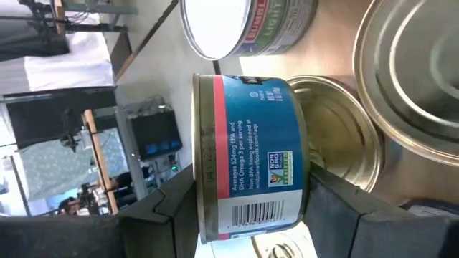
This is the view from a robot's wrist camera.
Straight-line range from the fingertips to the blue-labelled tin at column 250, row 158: 30 millimeters.
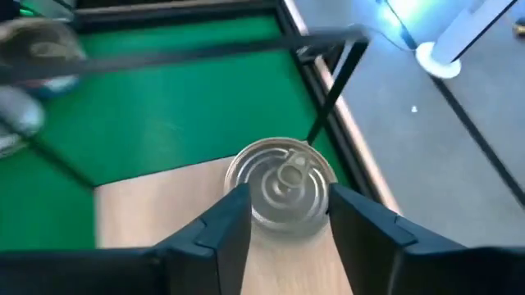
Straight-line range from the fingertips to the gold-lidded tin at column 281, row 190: 98 millimeters.
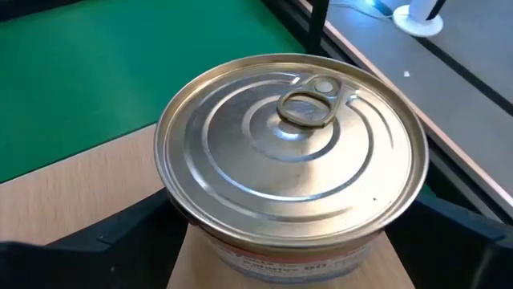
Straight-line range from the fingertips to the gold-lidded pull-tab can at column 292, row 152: 31 millimeters.
